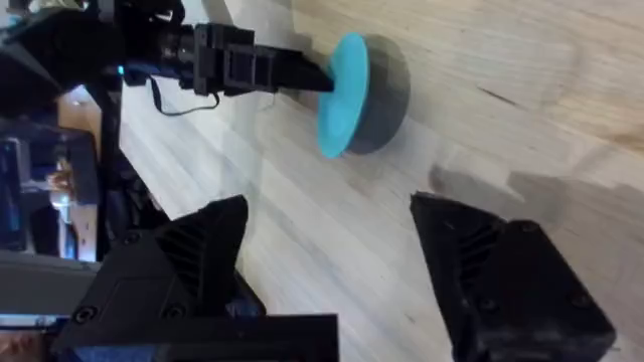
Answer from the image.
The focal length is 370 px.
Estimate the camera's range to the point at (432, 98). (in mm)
306 millimetres.
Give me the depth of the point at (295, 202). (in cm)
44.8 centimetres.
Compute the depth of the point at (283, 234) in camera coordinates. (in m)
0.474 metres.
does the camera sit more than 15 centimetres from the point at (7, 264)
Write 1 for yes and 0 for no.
1
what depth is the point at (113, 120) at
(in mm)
1249 millimetres.
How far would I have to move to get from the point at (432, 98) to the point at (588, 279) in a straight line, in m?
0.170 metres.
